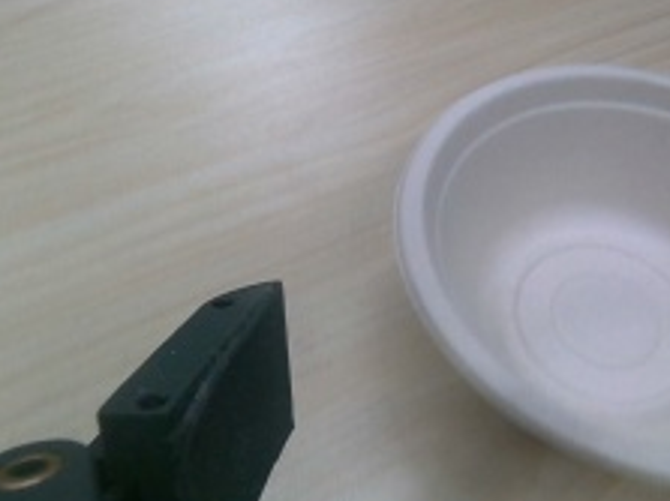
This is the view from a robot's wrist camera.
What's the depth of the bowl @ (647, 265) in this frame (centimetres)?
21.1
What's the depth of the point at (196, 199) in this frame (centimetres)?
23.4
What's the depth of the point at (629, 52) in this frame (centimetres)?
28.4
